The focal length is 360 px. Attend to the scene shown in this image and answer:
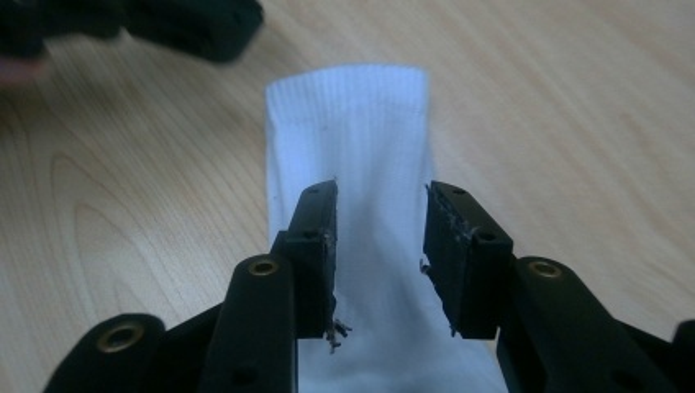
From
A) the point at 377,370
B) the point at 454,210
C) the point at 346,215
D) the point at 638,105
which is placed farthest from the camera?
the point at 638,105

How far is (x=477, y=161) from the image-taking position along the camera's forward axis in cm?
15.9

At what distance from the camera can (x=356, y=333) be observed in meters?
0.118

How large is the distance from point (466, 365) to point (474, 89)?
0.123 meters

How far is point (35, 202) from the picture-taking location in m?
0.151

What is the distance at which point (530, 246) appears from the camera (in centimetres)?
14.7

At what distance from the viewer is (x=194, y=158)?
0.158m

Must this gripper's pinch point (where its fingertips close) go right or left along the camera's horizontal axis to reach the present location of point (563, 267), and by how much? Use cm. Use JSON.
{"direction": "right", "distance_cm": 3.4}

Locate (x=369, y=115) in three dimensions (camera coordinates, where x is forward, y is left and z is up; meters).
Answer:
(0.147, -0.009, 0.033)

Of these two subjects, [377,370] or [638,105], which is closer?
[377,370]

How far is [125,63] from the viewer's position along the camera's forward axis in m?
0.174

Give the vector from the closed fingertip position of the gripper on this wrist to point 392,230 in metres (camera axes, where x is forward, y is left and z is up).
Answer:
(0.021, -0.008, -0.006)

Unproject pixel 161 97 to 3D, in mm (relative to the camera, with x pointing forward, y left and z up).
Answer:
(168, 88, 47)

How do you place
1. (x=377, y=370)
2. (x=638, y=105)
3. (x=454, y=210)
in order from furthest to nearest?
(x=638, y=105) → (x=377, y=370) → (x=454, y=210)

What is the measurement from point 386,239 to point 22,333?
14.2 cm

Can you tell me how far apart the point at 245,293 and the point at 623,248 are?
0.516 feet

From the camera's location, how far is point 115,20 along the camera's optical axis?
0.336 ft

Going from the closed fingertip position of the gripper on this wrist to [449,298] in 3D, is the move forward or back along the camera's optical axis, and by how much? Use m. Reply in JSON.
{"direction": "back", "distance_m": 0.031}

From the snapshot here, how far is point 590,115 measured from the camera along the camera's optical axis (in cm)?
16.7

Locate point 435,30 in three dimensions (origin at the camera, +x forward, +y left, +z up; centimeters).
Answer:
(18.3, -4.6, 8.6)

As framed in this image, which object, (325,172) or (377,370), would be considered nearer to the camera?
(377,370)

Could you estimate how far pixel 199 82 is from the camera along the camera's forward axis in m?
0.171

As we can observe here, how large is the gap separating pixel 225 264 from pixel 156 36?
8.6 centimetres

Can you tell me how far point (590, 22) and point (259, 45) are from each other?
0.567ft

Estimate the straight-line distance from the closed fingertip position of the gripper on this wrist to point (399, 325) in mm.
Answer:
37

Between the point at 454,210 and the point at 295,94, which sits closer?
the point at 454,210
